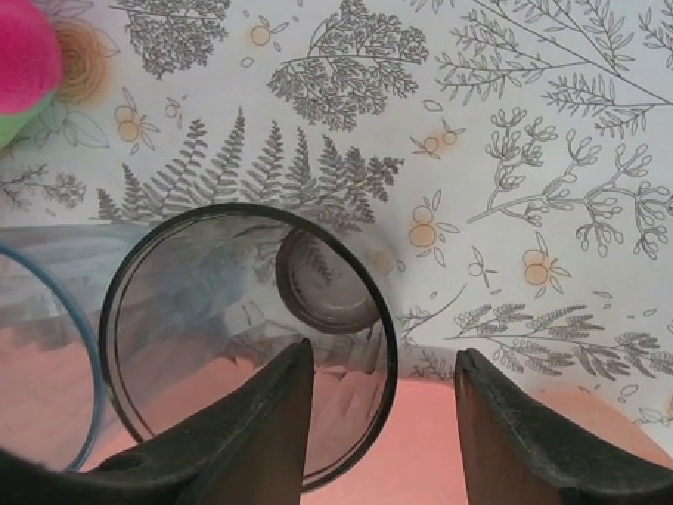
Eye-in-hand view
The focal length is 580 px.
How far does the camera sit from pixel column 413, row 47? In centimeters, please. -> 27.0 centimeters
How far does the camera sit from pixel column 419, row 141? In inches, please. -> 10.8 inches
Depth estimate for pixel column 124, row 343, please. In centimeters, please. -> 17.2 centimeters
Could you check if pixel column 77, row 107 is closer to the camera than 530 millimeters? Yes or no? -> yes
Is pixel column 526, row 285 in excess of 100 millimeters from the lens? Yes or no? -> yes
